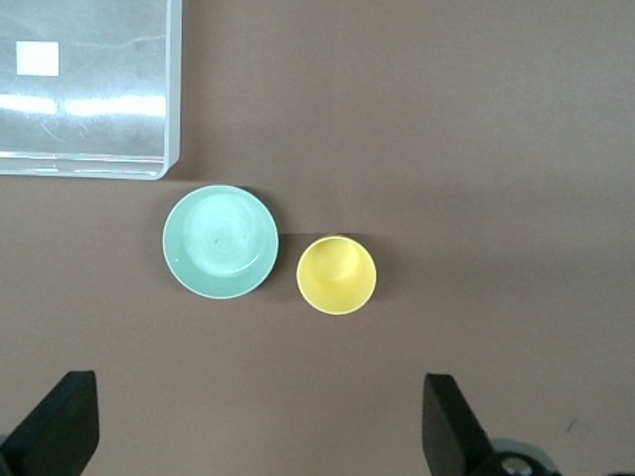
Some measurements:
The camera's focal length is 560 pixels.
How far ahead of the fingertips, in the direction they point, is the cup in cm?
About 43.3 centimetres.
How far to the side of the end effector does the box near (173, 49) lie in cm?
10.8 centimetres left, more or less.
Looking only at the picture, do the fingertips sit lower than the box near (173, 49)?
Yes.
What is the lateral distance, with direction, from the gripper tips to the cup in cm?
That's 5.5 centimetres right.
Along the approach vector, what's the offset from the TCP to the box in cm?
About 39.0 centimetres along the axis.
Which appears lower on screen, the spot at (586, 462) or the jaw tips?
In the picture, the spot at (586, 462) appears lower than the jaw tips.
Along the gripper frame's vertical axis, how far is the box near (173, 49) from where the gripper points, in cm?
Move the gripper 17.3 centimetres up.
